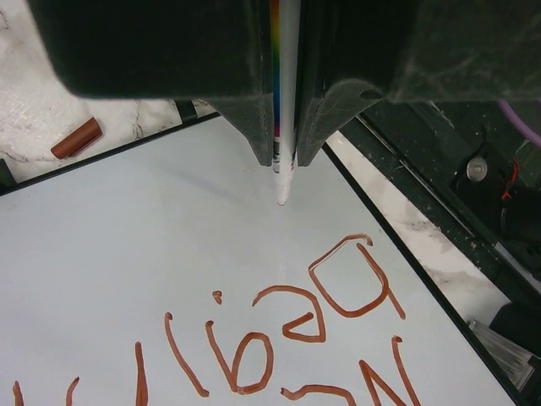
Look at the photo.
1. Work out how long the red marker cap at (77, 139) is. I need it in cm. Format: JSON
{"result_cm": 4.1}
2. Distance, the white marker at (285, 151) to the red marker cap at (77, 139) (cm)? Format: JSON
{"result_cm": 20.2}
